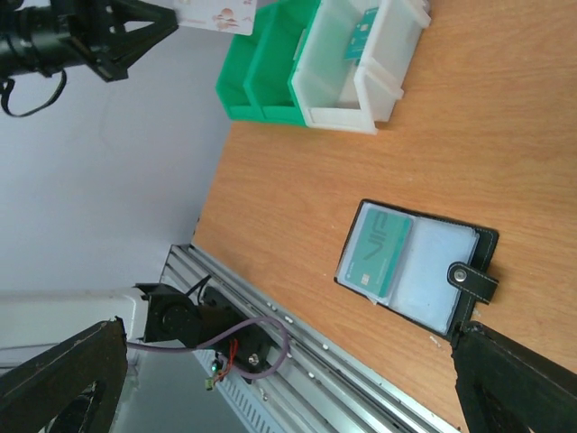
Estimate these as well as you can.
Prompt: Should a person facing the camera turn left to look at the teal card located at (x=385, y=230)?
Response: yes

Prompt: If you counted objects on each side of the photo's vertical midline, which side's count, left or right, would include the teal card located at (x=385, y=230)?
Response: right

